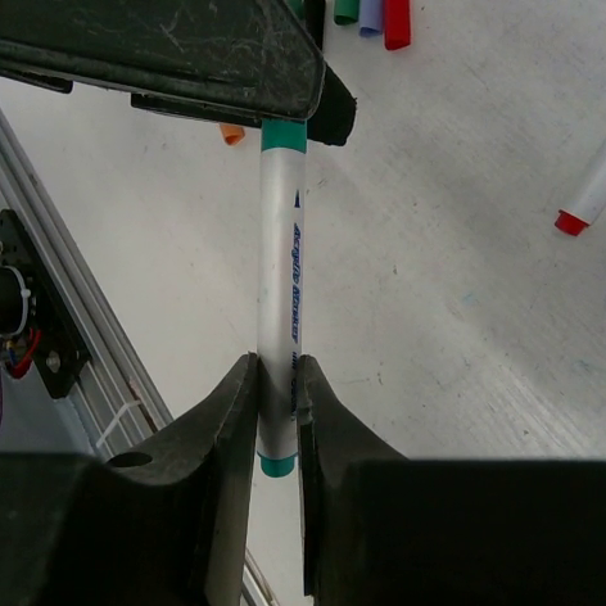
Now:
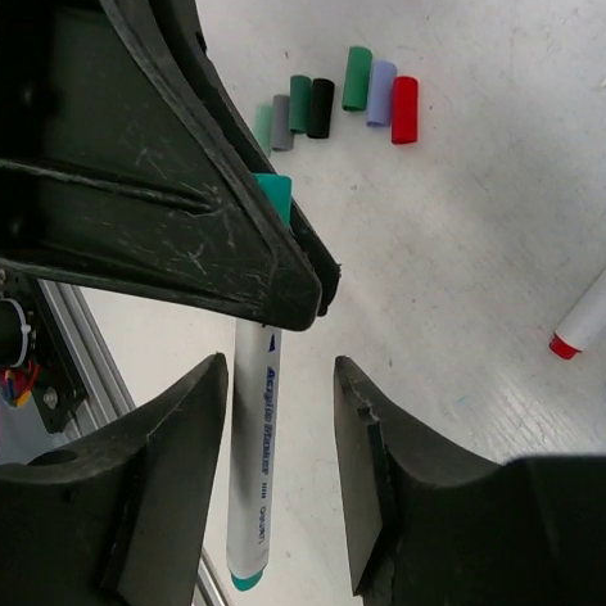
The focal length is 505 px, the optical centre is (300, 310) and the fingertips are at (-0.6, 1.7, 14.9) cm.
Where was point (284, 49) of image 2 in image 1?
out of view
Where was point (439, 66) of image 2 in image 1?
out of view
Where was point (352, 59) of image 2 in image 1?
out of view
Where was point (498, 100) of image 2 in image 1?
out of view
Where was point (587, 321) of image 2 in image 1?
[592, 189]
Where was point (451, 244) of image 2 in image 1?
[450, 141]
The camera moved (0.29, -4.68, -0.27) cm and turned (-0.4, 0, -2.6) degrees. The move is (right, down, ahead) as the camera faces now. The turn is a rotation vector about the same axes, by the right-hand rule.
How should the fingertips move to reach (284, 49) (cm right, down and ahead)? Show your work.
In image 1: out of view, so can't triangulate
Depth ≈ 29.5 cm
Right of the camera ≈ -1.0 cm
Down from the camera ≈ -15.4 cm
Offset = (right, down, depth) − fingertips = (-1.0, -15.4, 29.5) − (-0.6, 1.7, 14.9) = (-0.4, -17.1, 14.6) cm
Would closing now pinch that exact spot? no
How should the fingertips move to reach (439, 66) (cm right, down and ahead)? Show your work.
In image 1: out of view, so can't triangulate
Depth ≈ 23.9 cm
Right of the camera ≈ 6.6 cm
Down from the camera ≈ -11.7 cm
Offset = (right, down, depth) − fingertips = (6.6, -11.7, 23.9) − (-0.6, 1.7, 14.9) = (7.2, -13.4, 9.0) cm
Would closing now pinch that exact spot? no
